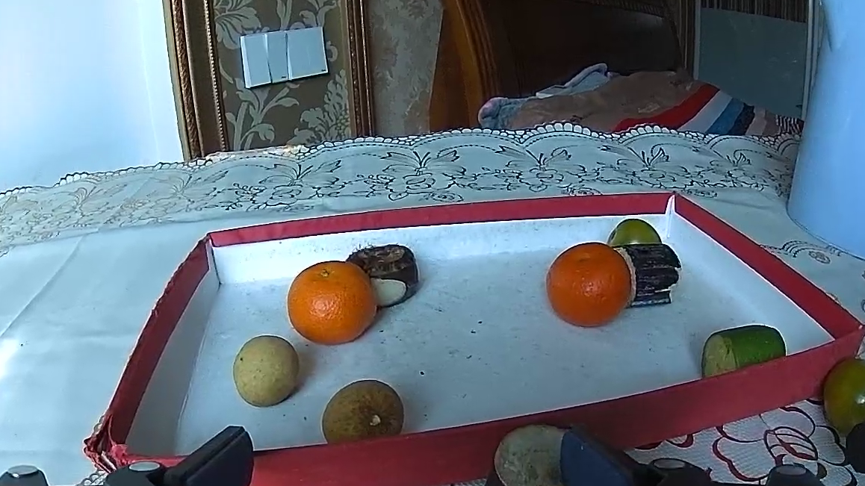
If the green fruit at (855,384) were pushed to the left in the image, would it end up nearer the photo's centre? yes
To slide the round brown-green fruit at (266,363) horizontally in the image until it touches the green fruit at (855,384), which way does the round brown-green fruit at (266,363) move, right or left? right
